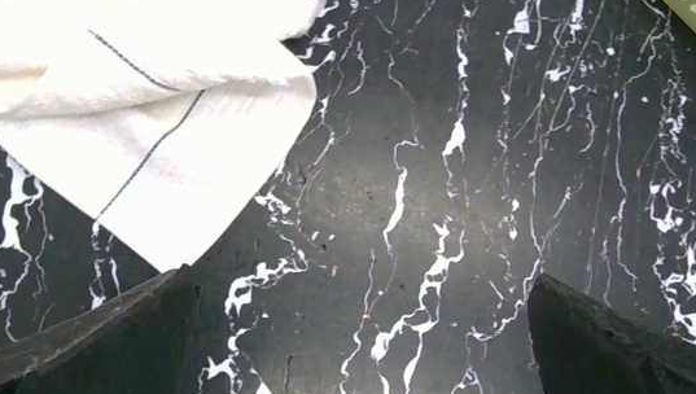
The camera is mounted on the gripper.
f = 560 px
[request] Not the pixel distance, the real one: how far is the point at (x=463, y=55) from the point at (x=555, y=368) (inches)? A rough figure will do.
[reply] 13 inches
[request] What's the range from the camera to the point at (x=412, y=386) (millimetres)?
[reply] 401 millimetres
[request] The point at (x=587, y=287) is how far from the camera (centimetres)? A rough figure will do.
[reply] 43 centimetres
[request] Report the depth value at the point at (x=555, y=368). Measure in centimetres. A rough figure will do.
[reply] 12 centimetres
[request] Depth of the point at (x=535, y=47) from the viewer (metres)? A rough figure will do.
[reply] 0.44 metres
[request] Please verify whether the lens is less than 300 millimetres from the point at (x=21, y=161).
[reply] nope
